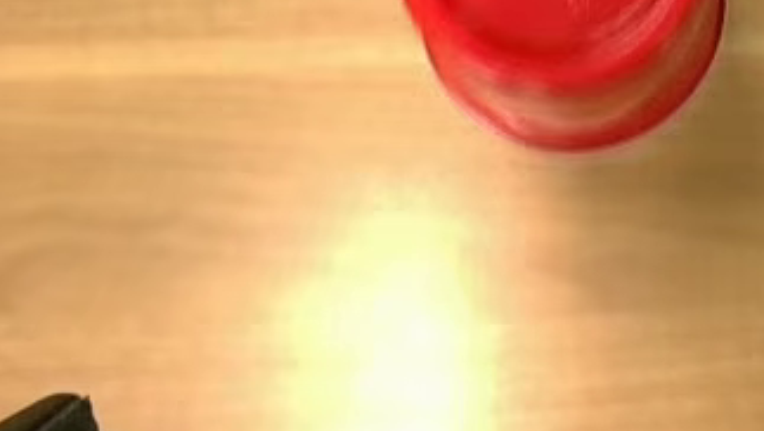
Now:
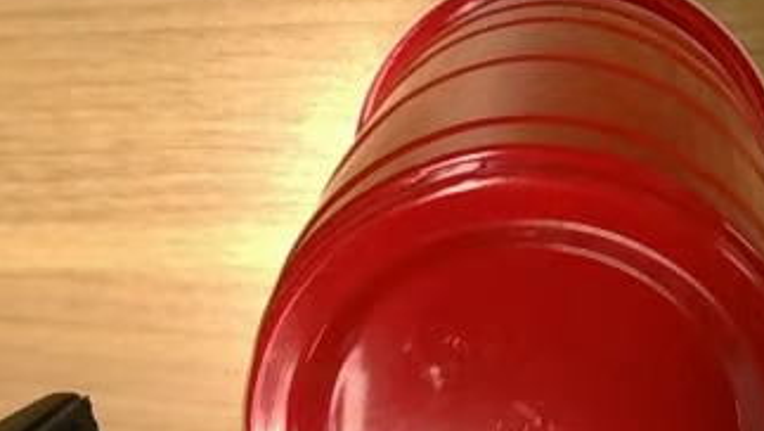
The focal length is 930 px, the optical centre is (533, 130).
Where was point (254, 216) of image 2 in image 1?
[344, 30]
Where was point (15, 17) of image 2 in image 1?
out of view
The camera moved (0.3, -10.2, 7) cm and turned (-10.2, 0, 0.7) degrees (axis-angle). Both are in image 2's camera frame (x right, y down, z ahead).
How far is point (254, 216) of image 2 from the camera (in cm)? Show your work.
Same point in image 1: (344, 30)
Lens distortion: small
Without the rotation = (344, 30) rotated by (10.2, 0, -0.7) degrees = (335, -140)
Shift in y = -140 - 216 = -356 px
Pixels from centre = -140 - 130 = -270 px
Depth = (focal length * move down - pixels from centre * move ahead) / shift = (930 * (-10.2) - (-270) * 7) / (-356) = (-9486 - (-1890)) / (-356) = -7596 / (-356) = 21.3 cm
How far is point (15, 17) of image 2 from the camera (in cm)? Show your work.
Same point in image 1: out of view, so can't triangulate
Depth ~ 20.6 cm
